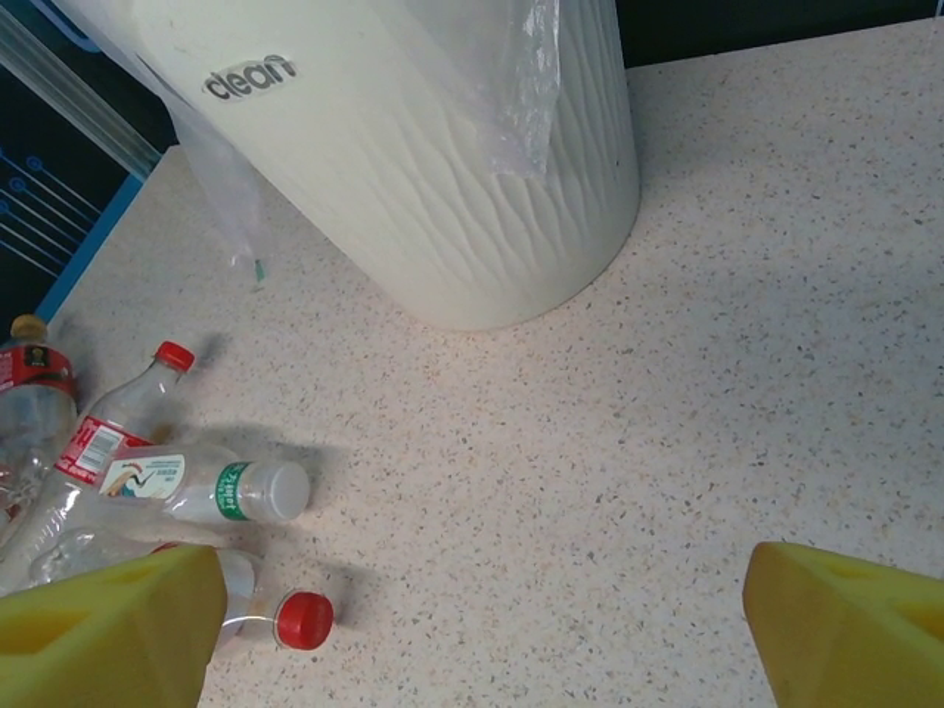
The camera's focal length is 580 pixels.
**Smaller in real life: the red cap at (304, 621) or the white-capped bottle at (220, 490)?
(1) the white-capped bottle
(2) the red cap**
(2) the red cap

**Given the red cap at (304, 621), is the white-capped bottle at (220, 490) down or up from it in the picture?
(1) up
(2) down**
(1) up

